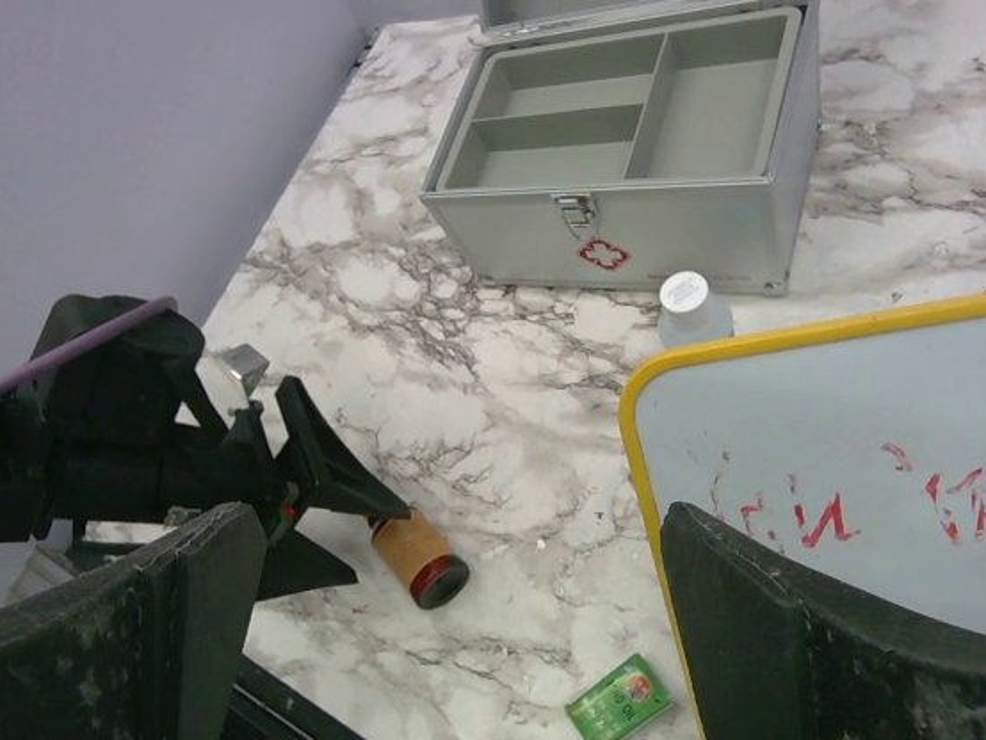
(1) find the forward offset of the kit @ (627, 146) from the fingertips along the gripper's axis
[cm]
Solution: about 40 cm
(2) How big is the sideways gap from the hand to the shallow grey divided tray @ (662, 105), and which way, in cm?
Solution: 13 cm right
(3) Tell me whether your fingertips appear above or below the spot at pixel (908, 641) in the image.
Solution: above
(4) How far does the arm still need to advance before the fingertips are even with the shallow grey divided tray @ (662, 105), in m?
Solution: about 0.41 m
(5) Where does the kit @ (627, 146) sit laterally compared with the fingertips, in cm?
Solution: 11 cm right
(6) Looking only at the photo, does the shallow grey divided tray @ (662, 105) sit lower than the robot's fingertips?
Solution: no
